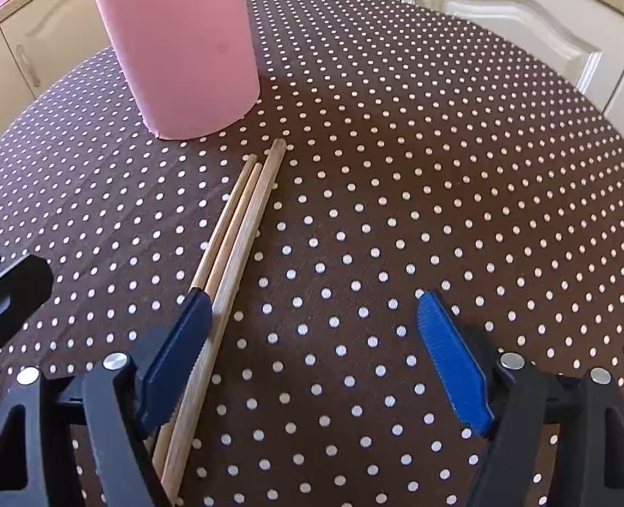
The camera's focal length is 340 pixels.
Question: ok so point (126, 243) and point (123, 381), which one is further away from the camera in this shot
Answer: The farther one is point (126, 243).

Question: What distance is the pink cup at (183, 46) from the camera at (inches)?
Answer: 5.1 in from the camera.

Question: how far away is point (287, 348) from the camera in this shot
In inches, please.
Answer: Approximately 4.9 in.

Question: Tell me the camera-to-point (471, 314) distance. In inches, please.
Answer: That's 4.9 in.

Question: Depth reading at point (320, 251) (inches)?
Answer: It's roughly 5.6 in from the lens.

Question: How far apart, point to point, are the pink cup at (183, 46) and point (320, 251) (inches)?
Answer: My estimate is 4.6 in.

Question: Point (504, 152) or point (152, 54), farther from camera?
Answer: Point (504, 152), by depth.

